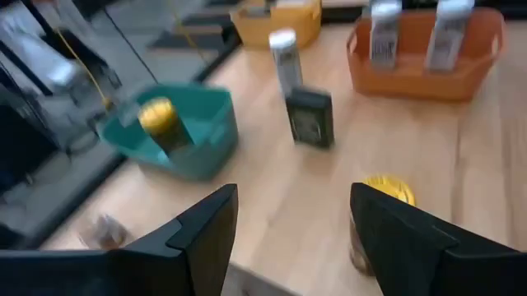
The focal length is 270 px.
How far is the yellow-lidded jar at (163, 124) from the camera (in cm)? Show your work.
Physical size ~ 4.5 cm
Opposite edges: (148, 133), (178, 117)
Apparent size = sqrt((178 - 148)**2 + (133 - 117)**2) = 34 px
Distance from the camera = focal length * physical size / apparent size = 270 * 4.5 / 34 = 35.7 cm
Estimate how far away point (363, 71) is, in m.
0.422
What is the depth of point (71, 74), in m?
2.691
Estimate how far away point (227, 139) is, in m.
0.407
